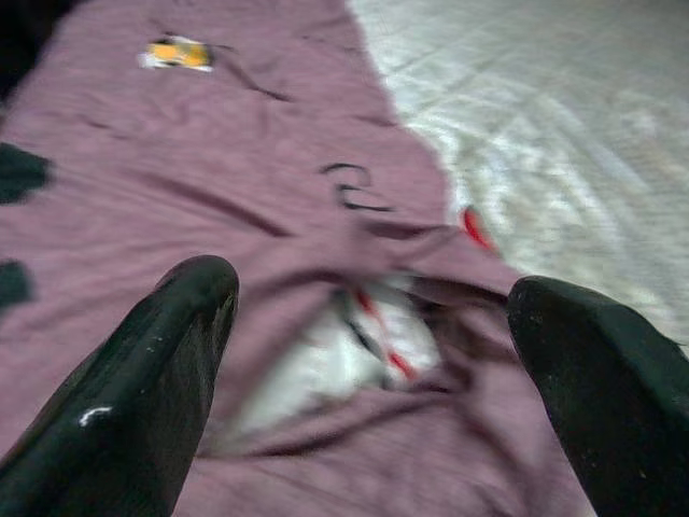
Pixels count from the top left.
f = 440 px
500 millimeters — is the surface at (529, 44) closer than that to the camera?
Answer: no
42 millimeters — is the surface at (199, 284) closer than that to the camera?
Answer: no
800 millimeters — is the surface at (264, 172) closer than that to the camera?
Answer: yes
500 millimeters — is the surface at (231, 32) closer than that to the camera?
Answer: no
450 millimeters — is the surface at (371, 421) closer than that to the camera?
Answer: yes
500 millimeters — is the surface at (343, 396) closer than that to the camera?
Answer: yes
